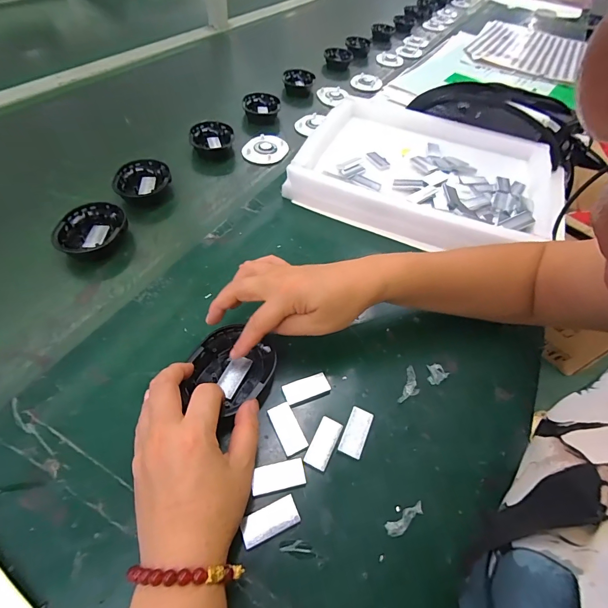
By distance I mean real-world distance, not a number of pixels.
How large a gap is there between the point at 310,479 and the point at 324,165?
0.425 metres

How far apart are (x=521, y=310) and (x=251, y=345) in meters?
0.274

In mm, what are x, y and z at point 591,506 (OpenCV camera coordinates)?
(138, 97, 166)

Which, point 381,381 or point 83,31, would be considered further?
point 83,31

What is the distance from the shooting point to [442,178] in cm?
51.5

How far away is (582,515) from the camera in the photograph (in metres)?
0.167

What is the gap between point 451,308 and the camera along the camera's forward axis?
35.4cm

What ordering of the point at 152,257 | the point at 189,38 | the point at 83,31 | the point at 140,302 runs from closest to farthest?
the point at 140,302, the point at 152,257, the point at 189,38, the point at 83,31

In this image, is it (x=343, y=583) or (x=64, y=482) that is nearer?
(x=343, y=583)

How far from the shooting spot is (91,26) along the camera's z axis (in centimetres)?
101.0

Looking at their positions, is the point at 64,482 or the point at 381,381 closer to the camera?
the point at 64,482

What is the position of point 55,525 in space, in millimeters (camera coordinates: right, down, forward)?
(-178, 158, 248)

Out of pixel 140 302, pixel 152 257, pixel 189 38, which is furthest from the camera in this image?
pixel 189 38

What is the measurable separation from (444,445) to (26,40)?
53.09 inches

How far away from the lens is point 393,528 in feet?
0.859

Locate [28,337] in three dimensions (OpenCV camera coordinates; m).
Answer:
(-0.268, 0.033, 0.338)

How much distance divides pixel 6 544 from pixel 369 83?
3.124 ft

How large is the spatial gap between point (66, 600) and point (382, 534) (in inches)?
8.53

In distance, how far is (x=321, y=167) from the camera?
515 millimetres

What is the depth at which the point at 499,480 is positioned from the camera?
0.289 meters

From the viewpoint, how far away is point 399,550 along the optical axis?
25.5 centimetres

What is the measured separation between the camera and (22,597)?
222 mm

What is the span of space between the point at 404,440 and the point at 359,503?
0.220 feet
